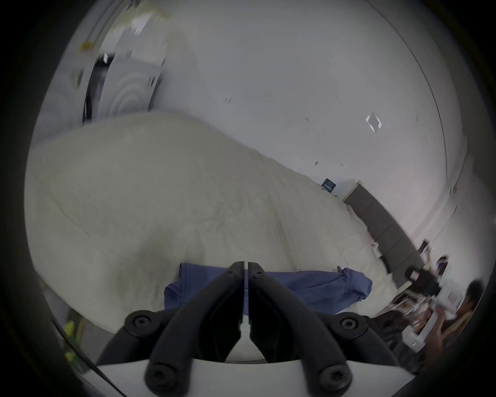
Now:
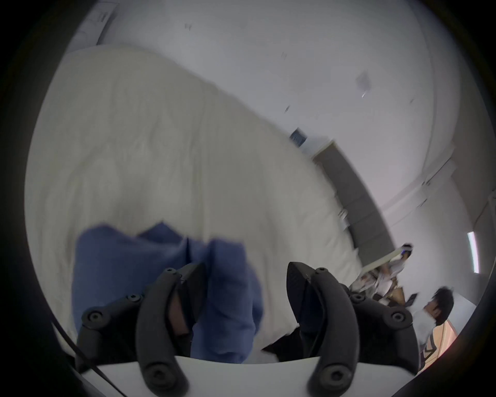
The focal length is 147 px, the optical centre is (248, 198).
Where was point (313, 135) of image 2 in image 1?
[340, 180]
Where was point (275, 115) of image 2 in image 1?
[307, 169]
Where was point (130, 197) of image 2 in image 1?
[258, 240]
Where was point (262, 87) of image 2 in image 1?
[294, 147]
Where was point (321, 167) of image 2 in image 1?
[351, 208]
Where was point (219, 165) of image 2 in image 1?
[289, 220]
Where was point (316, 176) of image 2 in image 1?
[348, 217]
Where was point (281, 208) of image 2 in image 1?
[327, 245]
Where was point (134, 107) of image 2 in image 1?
[232, 182]
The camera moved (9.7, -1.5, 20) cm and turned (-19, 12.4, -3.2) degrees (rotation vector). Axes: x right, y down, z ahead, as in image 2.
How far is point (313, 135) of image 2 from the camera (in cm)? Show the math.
Same point in image 1: (340, 180)
Lens distortion: too large to triangulate
Depth by eye ≈ 128.7 cm
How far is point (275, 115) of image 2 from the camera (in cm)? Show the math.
Same point in image 1: (307, 169)
Lens distortion: too large to triangulate
Depth by eye ≈ 108.5 cm
